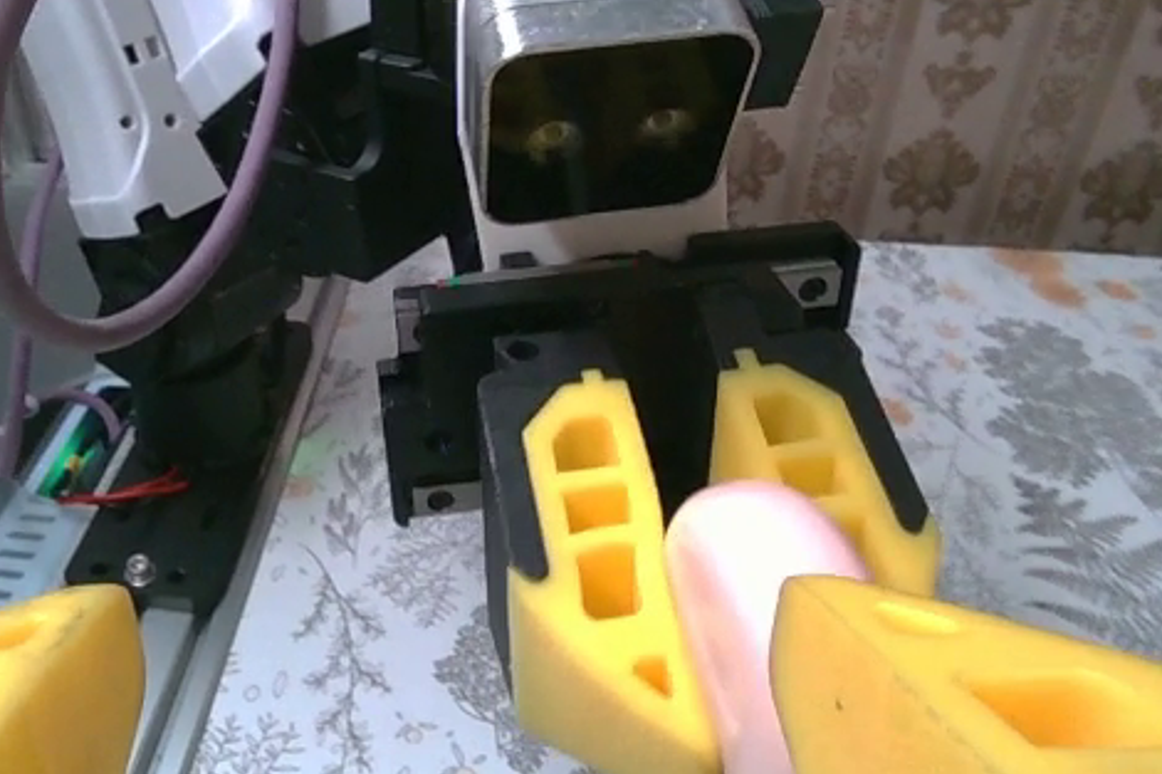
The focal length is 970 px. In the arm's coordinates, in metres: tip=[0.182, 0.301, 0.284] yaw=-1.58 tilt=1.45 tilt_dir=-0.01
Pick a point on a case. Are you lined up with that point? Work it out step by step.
Case: at (750, 634)
Spot straight below the gripper: below the picture
Offset right in the picture ≈ 0.039 m
Offset up in the picture ≈ 0.019 m
Picture right, in the arm's axes = (cos(yaw), sin(yaw)) = (cos(-1.58), sin(-1.58)) = (-0.009, -1.000)
Picture up, in the arm's axes = (-sin(yaw), cos(yaw)) = (1.000, -0.009)
Move = offset right * picture right + offset up * picture up = 0.039 * (-0.009, -1.000) + 0.019 * (1.000, -0.009) = (0.019, -0.039) m
New position = tip + move = (0.182, 0.301) + (0.019, -0.039) = (0.201, 0.262) m
Distance to move = sqrt(0.019^2 + (-0.039)^2) = 0.043 m
Lined up (within 0.02 m)? 0.043 >= 0.02, so no
